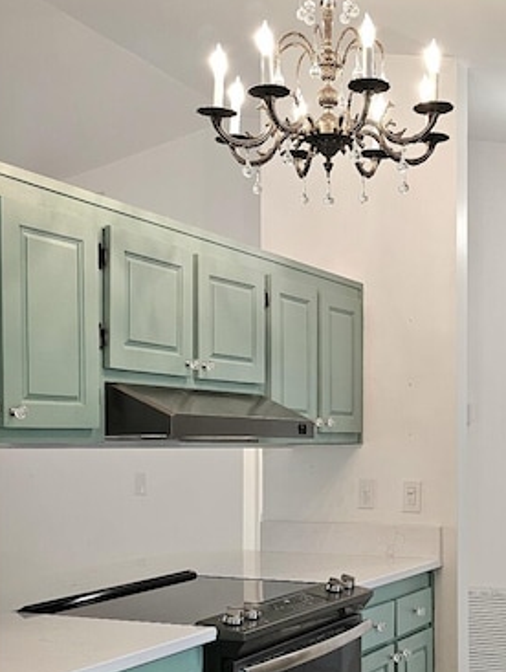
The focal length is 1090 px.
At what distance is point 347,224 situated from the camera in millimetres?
4267

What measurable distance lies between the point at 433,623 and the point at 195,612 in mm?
1442

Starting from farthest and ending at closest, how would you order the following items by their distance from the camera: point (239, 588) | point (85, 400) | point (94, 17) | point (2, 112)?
point (2, 112) → point (94, 17) → point (239, 588) → point (85, 400)

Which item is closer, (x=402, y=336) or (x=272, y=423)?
(x=272, y=423)

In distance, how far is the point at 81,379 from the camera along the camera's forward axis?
2.78 metres

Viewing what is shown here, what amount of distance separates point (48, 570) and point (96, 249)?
119 inches

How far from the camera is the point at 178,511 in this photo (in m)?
6.17

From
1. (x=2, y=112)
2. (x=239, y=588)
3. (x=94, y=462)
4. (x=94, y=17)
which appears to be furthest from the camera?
(x=94, y=462)

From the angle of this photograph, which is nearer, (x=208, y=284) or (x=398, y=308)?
(x=208, y=284)

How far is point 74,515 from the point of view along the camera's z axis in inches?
224

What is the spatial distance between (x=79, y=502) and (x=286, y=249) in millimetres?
2100

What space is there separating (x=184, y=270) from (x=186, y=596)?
0.95 meters

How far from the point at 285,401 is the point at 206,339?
49cm

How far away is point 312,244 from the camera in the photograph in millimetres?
4325

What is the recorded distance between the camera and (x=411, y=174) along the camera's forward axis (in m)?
4.12

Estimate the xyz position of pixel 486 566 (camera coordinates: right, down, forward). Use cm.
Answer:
(114, 112, 517)

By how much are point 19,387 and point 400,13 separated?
186 centimetres

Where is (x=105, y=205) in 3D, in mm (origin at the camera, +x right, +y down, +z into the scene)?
(-369, -322, 2903)

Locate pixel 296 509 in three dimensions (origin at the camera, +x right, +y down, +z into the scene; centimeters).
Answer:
(17, 69, 429)

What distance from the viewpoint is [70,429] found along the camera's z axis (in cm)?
273

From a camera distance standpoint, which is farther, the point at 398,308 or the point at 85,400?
the point at 398,308

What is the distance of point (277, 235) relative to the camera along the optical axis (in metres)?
4.39

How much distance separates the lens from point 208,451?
625 centimetres
